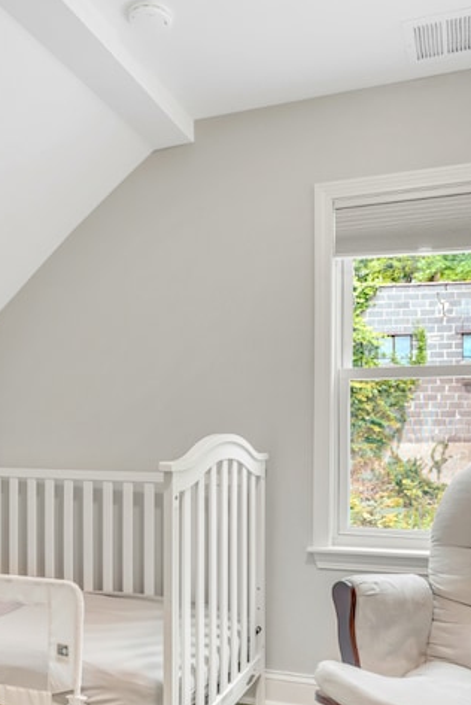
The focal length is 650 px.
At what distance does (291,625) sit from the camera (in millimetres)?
2470

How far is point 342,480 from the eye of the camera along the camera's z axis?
2.57m

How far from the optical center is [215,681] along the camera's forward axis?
6.36 ft

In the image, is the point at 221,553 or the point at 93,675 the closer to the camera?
the point at 93,675

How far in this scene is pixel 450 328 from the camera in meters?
2.55

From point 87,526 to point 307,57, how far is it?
6.57 feet

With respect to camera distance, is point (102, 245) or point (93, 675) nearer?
point (93, 675)

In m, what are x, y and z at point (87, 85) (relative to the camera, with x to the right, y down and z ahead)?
(-0.53, -0.93, 2.58)

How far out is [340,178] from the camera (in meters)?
2.71

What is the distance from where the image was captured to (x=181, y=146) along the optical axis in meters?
2.99

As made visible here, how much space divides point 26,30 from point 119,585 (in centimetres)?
207

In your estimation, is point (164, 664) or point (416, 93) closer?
point (164, 664)

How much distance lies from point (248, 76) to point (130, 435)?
58.1 inches

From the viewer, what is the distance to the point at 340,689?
1.48 m

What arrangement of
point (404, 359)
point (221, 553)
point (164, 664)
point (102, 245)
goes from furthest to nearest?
point (102, 245), point (404, 359), point (221, 553), point (164, 664)

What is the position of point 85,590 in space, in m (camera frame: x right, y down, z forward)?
(-0.65, 1.04, 2.69)

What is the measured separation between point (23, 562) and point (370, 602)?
72.9 inches

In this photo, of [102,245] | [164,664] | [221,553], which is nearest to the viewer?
[164,664]

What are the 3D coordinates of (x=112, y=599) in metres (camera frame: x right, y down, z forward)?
(-0.51, 1.02, 2.55)

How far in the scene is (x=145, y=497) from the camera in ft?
8.78

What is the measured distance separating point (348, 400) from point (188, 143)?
1284 mm

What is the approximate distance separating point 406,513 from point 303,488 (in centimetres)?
41

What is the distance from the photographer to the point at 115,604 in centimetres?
248
